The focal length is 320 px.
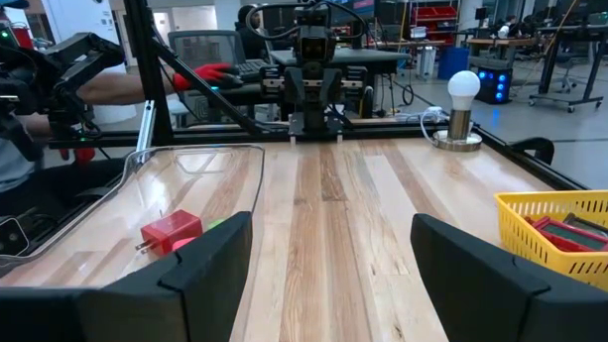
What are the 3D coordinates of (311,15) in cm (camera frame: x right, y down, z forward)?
(1.4, -27.1, 55.8)

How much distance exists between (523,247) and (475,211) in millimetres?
117

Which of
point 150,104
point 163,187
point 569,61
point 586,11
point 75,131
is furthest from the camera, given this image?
point 569,61

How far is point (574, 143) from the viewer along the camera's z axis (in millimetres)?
3065

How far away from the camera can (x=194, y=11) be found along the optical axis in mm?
3942

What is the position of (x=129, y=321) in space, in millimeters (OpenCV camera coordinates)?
(-24, 21, 43)

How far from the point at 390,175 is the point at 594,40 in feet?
18.556

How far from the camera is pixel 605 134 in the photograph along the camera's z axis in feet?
10.674

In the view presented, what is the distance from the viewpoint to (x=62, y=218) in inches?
18.43

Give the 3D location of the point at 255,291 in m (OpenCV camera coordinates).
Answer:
(-0.049, 0.123, 0.326)

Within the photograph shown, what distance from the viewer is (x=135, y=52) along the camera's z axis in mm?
692

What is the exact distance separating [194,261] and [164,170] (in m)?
0.617

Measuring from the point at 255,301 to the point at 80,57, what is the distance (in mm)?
836

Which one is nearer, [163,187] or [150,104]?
[163,187]

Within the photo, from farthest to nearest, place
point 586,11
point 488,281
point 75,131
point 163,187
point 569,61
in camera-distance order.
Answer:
1. point 569,61
2. point 586,11
3. point 75,131
4. point 163,187
5. point 488,281

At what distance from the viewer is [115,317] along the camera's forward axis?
0.133 feet

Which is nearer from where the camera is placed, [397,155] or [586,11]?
[397,155]

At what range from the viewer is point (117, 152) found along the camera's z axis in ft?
2.677

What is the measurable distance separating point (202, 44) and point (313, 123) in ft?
5.142

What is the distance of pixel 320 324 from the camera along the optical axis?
0.287 meters

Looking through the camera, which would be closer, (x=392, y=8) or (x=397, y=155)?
(x=397, y=155)

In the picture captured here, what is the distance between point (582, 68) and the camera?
487.4cm

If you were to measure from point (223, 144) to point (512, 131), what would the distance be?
3.665 m
